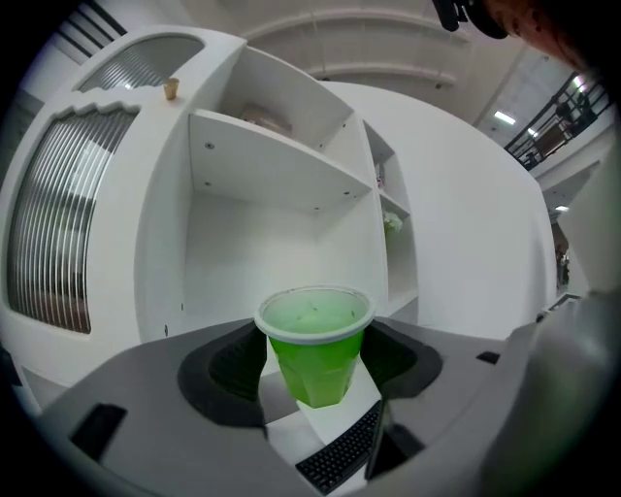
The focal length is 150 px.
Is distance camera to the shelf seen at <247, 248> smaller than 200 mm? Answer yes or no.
No
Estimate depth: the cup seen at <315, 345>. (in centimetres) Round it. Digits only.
6
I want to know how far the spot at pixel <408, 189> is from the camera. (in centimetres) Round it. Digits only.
53
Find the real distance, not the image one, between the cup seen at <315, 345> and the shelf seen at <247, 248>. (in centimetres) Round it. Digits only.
36
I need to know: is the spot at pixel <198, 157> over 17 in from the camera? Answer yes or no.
No
